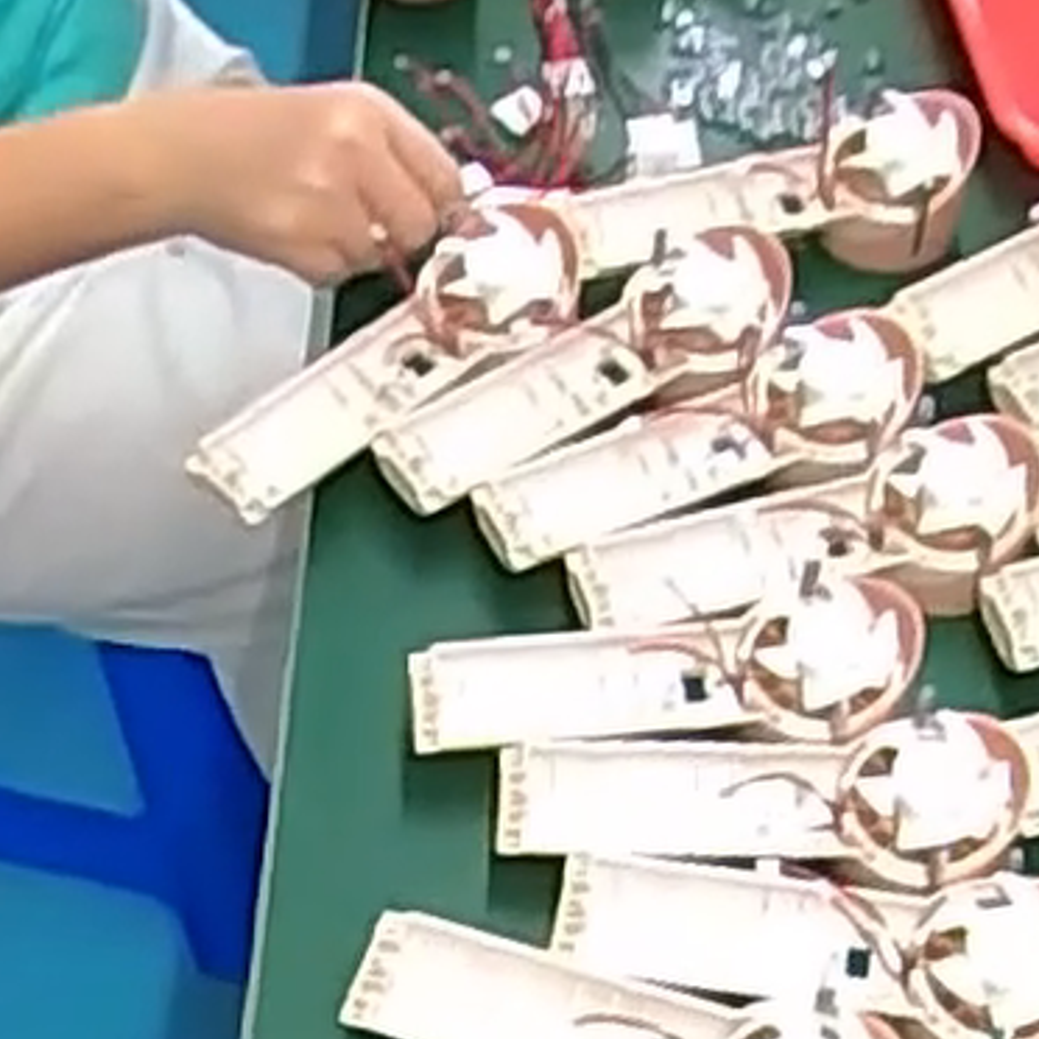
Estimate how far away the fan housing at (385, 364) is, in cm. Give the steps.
Endpoints: (235, 514), (568, 221)
True size ≈ 17.1 cm
Size in pixels = √((568 − 235)² + (514 − 221)²) = 444 px
Focal length ≈ 2020 px
Depth = focal length × true size ÷ size in pixels = 2020 × 17.1 ÷ 444 = 77.8 cm
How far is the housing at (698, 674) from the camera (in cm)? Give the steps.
Endpoints: (408, 675), (924, 652)
True size ≈ 18.0 cm
Size in pixels = √((924 − 408)² + (675 − 652)²) = 517 px
Depth = focal length × true size ÷ size in pixels = 2020 × 18.0 ÷ 517 = 70.3 cm
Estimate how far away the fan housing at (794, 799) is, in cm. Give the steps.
Endpoints: (497, 802), (1031, 799)
True size ≈ 17.7 cm
Size in pixels = √((1031 − 497)² + (802 − 799)²) = 534 px
Depth = focal length × true size ÷ size in pixels = 2020 × 17.7 ÷ 534 = 67.0 cm
